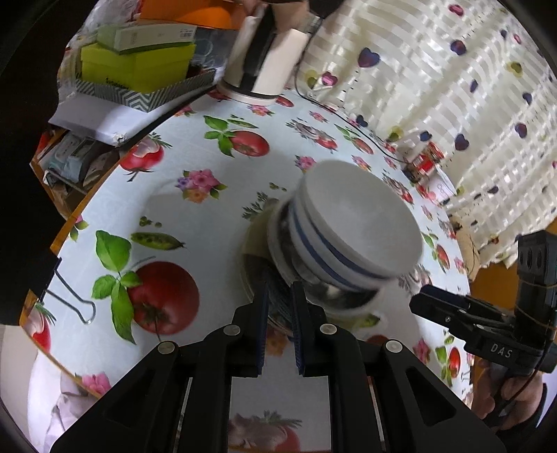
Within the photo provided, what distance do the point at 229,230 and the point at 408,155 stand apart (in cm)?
69.4

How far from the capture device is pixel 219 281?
0.189 meters

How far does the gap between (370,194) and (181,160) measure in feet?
0.734

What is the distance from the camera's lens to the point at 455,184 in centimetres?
54.0

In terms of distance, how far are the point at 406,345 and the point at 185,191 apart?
35.0 centimetres

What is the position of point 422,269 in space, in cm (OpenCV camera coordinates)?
(27.3, 6.6, 33.0)

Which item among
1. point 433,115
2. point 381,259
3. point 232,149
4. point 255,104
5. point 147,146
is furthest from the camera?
point 433,115

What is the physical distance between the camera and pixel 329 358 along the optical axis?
0.067 meters

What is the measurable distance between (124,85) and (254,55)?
9.29 inches

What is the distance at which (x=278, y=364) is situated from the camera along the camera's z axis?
168 mm

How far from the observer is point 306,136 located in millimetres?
393

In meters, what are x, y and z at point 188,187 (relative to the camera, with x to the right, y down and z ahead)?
(-0.101, -0.053, 0.228)

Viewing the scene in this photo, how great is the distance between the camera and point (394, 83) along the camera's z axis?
416mm

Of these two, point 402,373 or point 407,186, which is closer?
point 402,373

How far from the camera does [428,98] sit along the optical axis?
43.0 centimetres

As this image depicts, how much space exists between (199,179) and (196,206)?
41mm

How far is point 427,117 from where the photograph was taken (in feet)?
1.530

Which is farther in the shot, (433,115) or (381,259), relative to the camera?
(433,115)

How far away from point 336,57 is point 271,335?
0.676 metres

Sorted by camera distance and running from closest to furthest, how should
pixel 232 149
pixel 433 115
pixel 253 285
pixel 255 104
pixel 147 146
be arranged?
1. pixel 253 285
2. pixel 147 146
3. pixel 232 149
4. pixel 255 104
5. pixel 433 115

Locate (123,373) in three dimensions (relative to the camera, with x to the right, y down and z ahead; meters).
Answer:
(-0.125, 0.113, 0.111)

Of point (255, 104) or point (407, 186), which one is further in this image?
point (407, 186)

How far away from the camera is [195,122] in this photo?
29.0 centimetres
